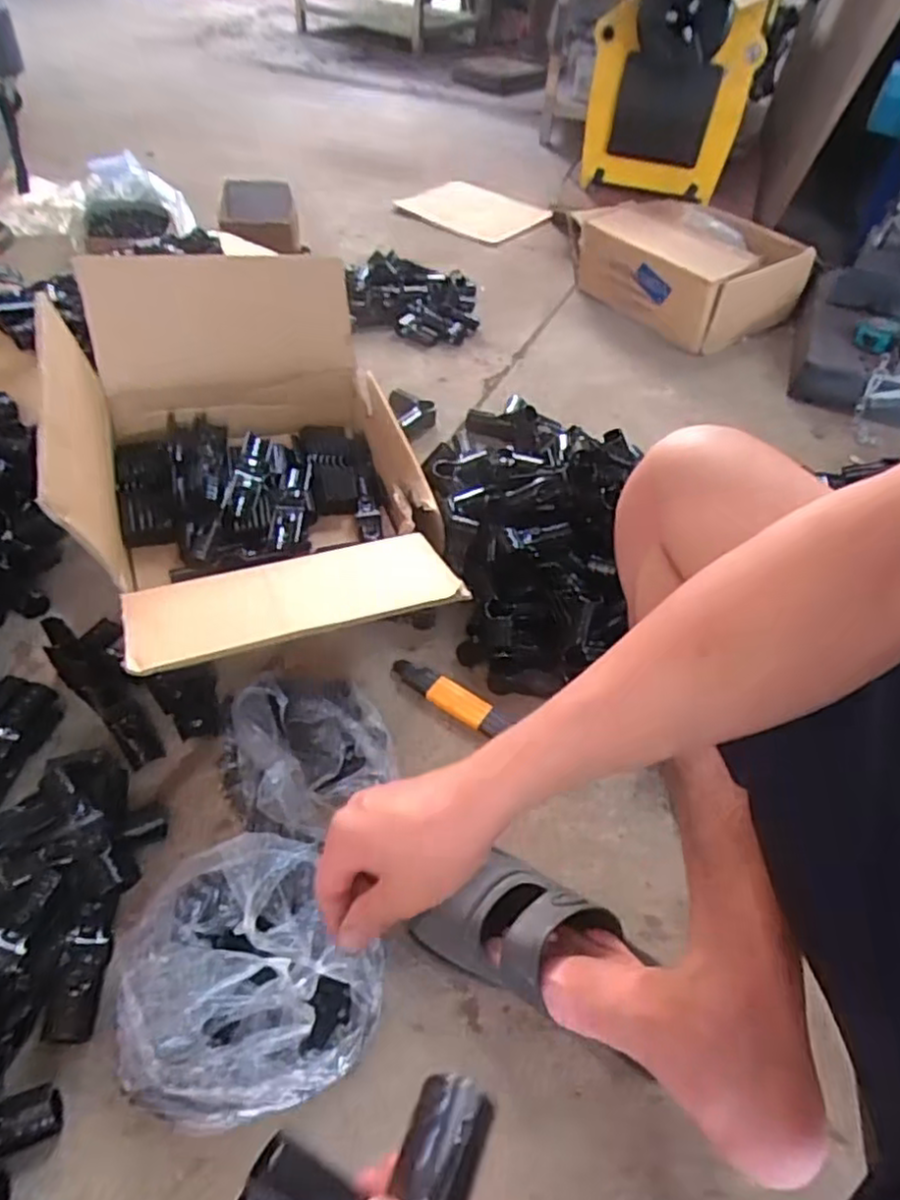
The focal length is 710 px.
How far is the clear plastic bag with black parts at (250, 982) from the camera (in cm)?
55.6
